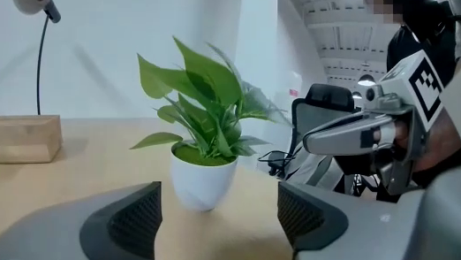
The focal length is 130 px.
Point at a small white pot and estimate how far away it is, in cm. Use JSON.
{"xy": [201, 187], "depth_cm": 15.5}
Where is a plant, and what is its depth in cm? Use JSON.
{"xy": [227, 100], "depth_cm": 15.5}
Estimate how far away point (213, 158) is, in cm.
17.1
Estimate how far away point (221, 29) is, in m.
0.817
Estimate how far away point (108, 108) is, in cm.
56.9
